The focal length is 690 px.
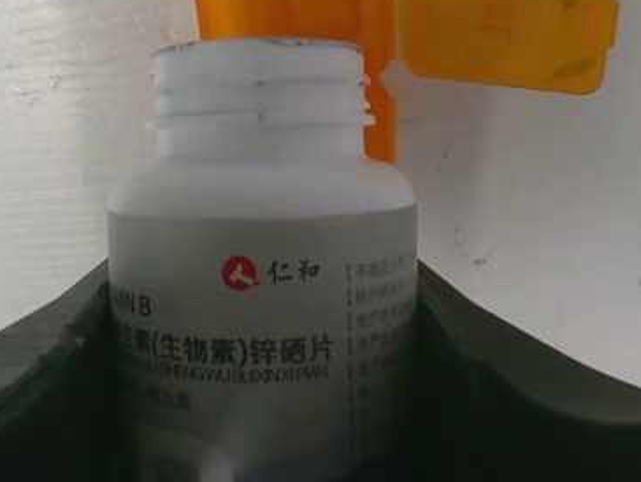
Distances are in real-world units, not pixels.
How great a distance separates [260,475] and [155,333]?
2.4 cm

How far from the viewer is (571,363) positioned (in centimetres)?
8.7

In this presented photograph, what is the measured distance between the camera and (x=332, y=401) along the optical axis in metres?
0.097

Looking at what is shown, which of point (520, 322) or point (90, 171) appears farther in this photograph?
point (520, 322)

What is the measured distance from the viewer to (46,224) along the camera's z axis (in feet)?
0.596

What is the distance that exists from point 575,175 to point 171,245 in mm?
124

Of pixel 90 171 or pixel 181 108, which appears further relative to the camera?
pixel 90 171

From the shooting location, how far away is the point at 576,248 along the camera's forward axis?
0.193 m

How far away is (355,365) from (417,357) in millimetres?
19

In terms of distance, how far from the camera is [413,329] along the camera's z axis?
0.113 metres

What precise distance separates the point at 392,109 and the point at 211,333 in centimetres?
7.1

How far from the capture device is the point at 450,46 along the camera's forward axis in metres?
0.131

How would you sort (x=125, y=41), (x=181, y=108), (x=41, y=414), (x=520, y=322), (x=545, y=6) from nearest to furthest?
(x=41, y=414) < (x=181, y=108) < (x=545, y=6) < (x=125, y=41) < (x=520, y=322)

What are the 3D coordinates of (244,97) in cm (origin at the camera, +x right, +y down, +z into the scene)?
(-1.1, -2.0, 9.5)

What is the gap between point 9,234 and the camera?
183mm

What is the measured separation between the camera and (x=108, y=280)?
11.6cm

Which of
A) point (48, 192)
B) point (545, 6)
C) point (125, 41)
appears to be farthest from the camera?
point (48, 192)

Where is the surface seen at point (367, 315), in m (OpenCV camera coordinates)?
(0.007, 0.010, 0.099)

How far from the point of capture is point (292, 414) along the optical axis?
3.75 inches

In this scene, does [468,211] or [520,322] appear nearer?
[468,211]

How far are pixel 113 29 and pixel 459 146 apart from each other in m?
0.090

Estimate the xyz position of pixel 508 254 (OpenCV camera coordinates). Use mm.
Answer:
(51, 3, 193)

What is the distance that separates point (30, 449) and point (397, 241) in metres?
0.057
